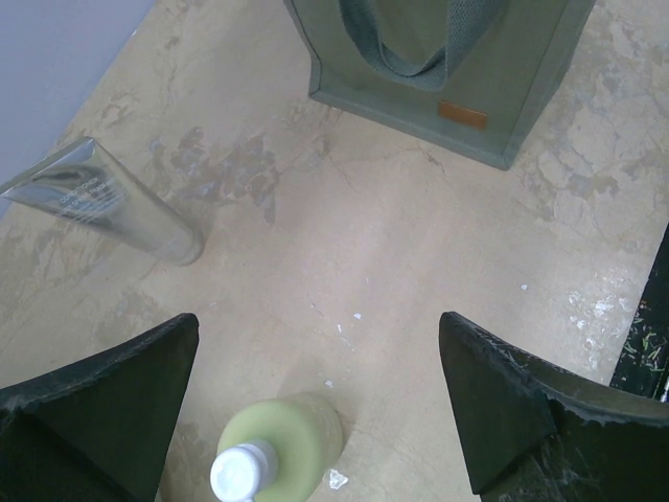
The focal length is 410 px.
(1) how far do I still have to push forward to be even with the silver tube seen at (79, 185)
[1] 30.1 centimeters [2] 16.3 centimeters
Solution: [2]
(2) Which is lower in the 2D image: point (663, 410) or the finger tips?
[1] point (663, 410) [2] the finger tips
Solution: [1]
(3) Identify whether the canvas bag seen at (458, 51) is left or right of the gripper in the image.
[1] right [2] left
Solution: [1]
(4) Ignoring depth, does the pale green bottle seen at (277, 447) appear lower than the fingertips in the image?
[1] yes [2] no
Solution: [1]
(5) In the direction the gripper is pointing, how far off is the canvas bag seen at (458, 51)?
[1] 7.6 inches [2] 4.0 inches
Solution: [1]
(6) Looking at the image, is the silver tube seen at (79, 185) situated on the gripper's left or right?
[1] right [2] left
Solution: [2]
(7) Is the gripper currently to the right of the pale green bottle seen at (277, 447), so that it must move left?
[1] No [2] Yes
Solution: [2]
